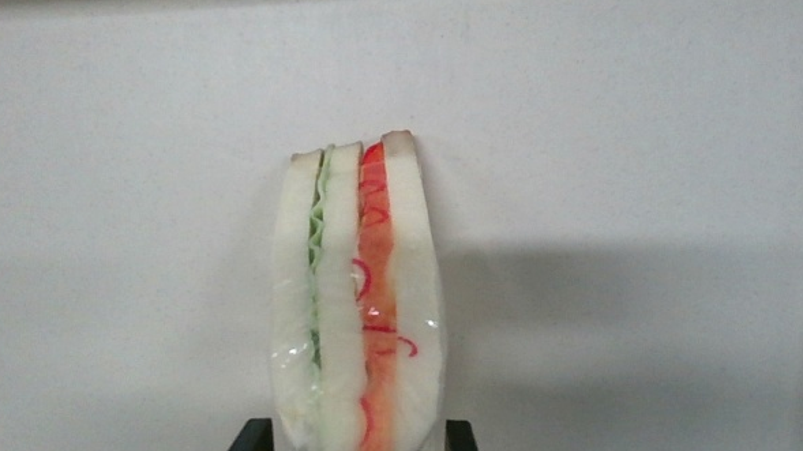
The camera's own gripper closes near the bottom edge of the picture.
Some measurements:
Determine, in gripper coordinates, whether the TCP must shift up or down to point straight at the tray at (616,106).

up

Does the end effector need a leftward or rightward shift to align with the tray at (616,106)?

right

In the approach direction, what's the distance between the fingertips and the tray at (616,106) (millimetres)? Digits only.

45

